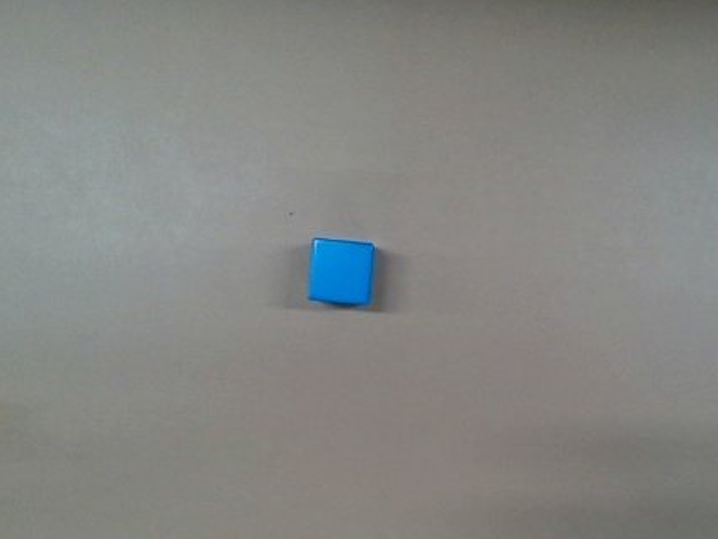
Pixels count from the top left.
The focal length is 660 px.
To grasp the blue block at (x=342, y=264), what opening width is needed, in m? 0.050
